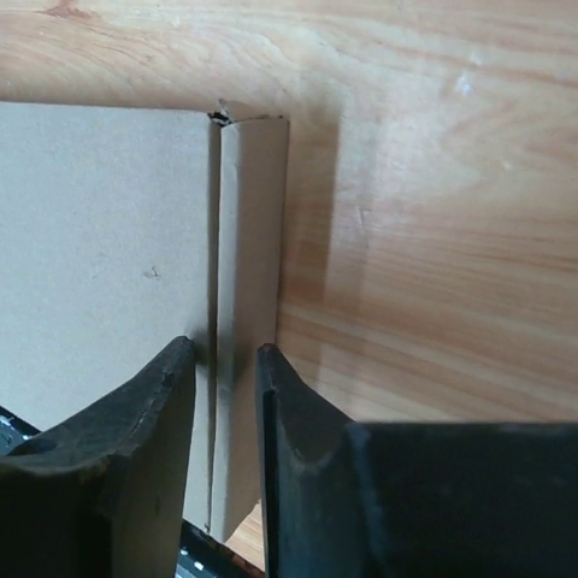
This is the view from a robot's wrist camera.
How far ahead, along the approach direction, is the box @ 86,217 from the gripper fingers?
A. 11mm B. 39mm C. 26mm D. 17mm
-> B
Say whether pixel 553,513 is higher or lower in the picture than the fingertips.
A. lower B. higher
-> A
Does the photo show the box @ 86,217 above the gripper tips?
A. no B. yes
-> B
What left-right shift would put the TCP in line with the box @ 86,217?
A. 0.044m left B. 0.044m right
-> A
